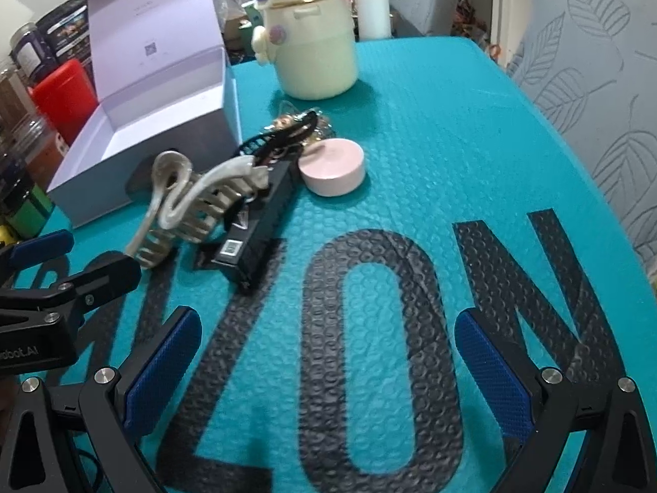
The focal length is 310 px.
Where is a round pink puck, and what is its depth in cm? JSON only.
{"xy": [333, 166], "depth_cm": 22.0}
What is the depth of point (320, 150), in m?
0.235
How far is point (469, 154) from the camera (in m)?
0.238
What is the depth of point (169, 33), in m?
0.357
